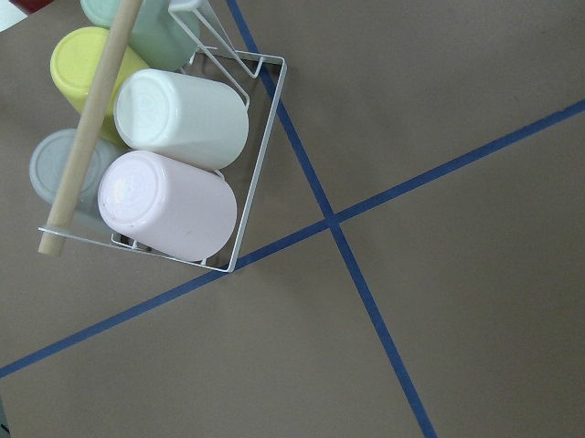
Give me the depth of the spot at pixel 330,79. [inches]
17.2 inches
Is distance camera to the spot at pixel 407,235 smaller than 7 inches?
No
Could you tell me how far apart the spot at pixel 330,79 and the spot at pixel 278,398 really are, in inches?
12.5 inches
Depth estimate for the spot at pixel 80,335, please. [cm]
44.1 centimeters
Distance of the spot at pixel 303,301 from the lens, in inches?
15.9 inches
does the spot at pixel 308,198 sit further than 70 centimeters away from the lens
No
